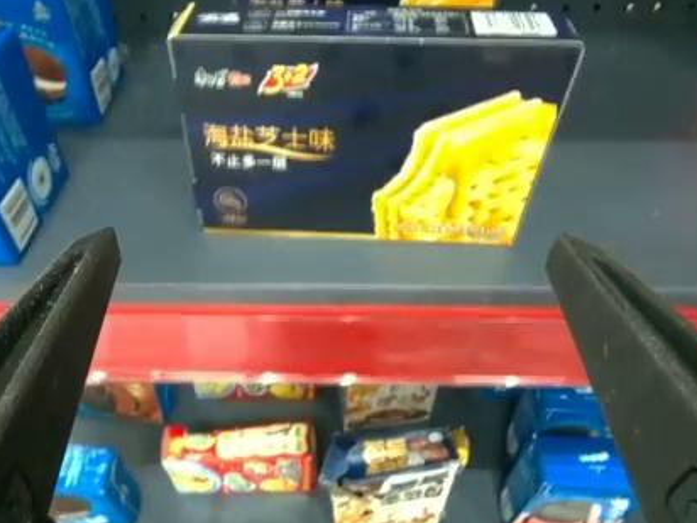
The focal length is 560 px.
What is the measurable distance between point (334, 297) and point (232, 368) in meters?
0.061

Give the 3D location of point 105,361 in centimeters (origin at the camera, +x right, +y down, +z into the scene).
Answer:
(-11.8, 4.9, 25.7)

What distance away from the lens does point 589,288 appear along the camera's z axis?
114 millimetres

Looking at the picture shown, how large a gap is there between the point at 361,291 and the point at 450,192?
2.37 inches

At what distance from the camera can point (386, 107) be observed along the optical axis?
0.748ft

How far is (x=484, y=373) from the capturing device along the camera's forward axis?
0.272 metres

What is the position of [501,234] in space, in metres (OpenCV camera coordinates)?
(0.073, -0.013, 0.278)

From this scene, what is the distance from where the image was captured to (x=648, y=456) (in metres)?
0.094

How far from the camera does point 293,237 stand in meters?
0.281

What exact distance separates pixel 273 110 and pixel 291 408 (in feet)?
1.526

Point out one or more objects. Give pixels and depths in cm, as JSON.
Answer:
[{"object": "dark blue cracker box", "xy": [374, 131], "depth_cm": 23.5}]

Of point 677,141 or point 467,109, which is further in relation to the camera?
point 677,141

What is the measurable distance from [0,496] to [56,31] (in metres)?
0.323

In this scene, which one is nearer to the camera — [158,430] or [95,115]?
[95,115]

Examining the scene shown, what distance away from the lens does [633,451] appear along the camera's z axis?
98mm

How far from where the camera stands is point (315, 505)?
0.560m

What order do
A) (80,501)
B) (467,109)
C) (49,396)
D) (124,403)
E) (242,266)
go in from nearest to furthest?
1. (49,396)
2. (467,109)
3. (242,266)
4. (80,501)
5. (124,403)

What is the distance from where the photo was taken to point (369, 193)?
25.9 cm
